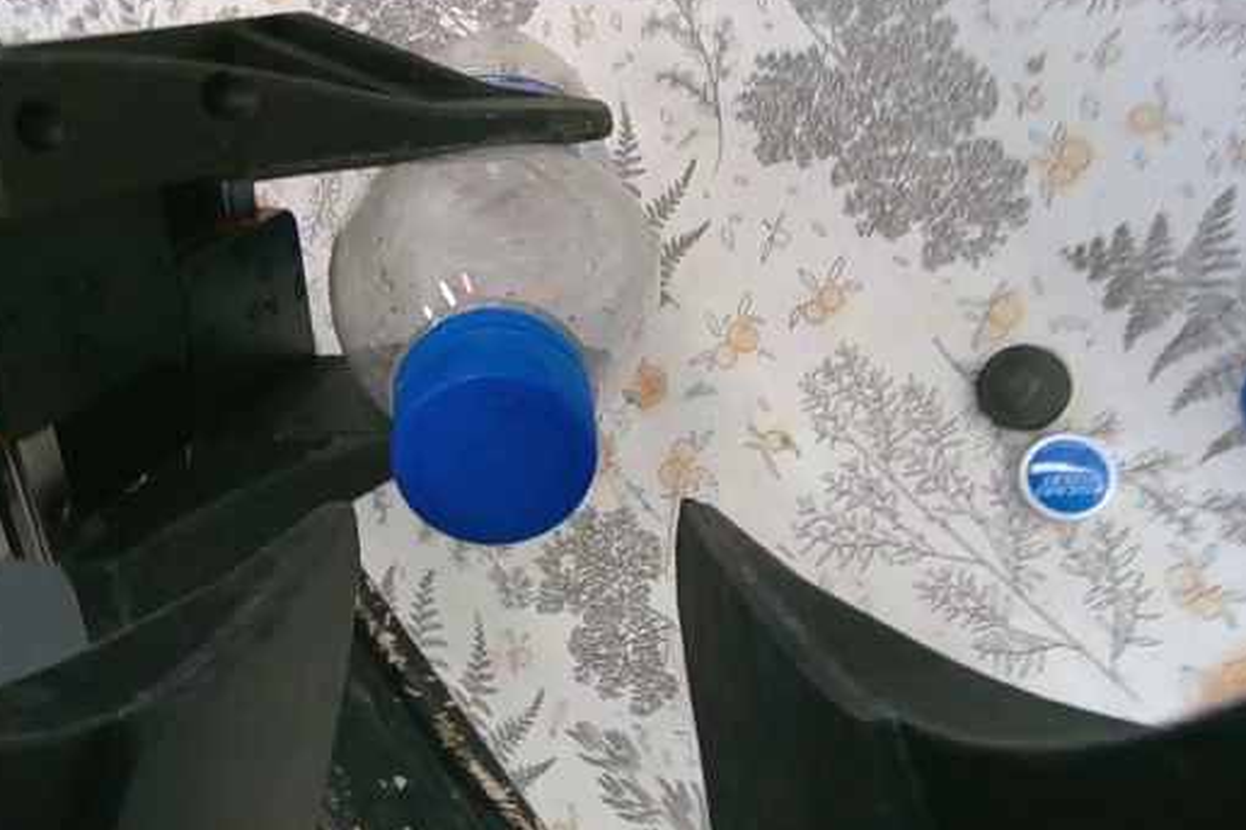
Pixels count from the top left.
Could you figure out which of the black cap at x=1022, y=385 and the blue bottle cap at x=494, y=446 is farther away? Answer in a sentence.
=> Comparing the black cap at x=1022, y=385 with the blue bottle cap at x=494, y=446, the object at greater depth is the black cap.
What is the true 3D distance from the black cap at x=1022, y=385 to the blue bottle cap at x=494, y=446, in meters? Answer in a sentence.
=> The distance of the black cap at x=1022, y=385 from the blue bottle cap at x=494, y=446 is about 0.264 m.
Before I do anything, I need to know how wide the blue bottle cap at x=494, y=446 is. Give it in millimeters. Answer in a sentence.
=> A gripper closing on the blue bottle cap at x=494, y=446 needs an opening of about 28 mm.
